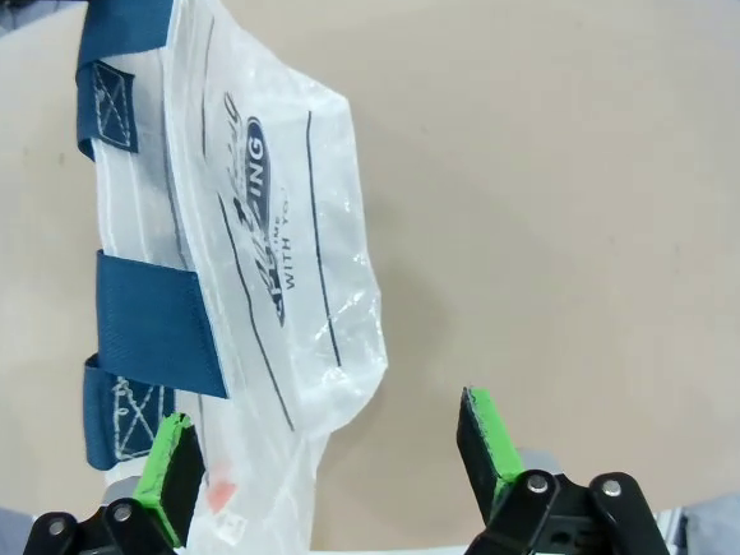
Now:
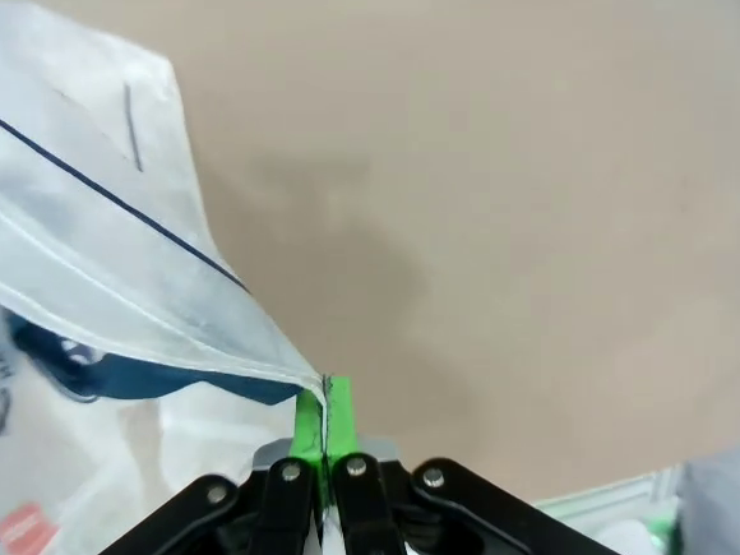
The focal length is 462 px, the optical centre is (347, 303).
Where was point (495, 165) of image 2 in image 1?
[494, 225]
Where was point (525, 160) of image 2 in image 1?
[521, 221]
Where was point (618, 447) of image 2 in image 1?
hidden
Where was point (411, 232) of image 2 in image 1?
[415, 284]
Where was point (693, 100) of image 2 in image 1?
[687, 162]
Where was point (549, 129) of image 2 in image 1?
[545, 192]
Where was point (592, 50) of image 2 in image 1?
[590, 117]
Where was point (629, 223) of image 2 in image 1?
[619, 280]
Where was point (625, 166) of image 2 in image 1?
[617, 226]
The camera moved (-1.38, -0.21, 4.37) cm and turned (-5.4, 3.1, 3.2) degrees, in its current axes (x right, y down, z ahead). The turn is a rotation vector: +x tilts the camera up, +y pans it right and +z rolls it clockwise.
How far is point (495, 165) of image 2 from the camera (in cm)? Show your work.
Same point in image 1: (494, 225)
Lens distortion: too large to triangulate
Depth ≈ 33.9 cm
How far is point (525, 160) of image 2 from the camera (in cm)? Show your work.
Same point in image 1: (521, 221)
Lens distortion: too large to triangulate
Depth ≈ 33.7 cm
